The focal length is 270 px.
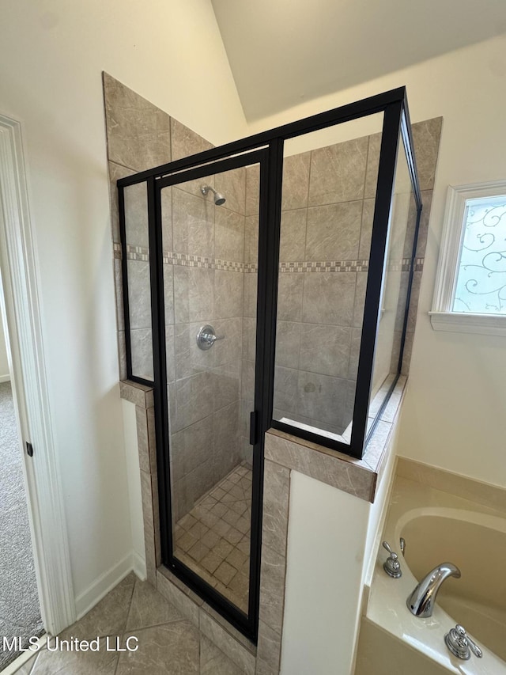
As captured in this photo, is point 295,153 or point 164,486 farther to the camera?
point 164,486

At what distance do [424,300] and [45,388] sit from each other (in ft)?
6.03

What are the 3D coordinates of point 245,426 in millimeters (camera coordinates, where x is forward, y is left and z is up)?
(1395, 39, -456)

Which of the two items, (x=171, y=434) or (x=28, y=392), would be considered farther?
(x=171, y=434)

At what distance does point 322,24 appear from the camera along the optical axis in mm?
1320

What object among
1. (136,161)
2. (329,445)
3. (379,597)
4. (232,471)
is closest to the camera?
(329,445)

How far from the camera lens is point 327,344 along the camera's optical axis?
158 cm

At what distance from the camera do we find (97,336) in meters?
1.18

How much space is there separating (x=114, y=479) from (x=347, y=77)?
244 centimetres

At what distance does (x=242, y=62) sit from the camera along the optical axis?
5.24 ft

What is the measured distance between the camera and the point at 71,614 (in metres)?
1.21

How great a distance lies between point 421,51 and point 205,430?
7.52 feet

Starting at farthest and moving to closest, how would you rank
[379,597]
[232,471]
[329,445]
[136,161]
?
1. [232,471]
2. [136,161]
3. [379,597]
4. [329,445]

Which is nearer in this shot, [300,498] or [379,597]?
[300,498]

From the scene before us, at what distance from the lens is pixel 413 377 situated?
61.7 inches

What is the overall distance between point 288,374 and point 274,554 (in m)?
0.65

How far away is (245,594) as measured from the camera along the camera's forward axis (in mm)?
1171

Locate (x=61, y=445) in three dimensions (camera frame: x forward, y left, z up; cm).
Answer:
(111, 78, -44)

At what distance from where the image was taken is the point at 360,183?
1.36 metres

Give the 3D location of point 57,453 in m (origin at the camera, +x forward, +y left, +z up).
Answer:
(1.10, 0.79, -0.47)

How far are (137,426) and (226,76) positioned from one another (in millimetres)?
2070

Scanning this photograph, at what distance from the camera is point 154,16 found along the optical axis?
1.21 metres

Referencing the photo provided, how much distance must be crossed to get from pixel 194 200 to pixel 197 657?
6.56 feet
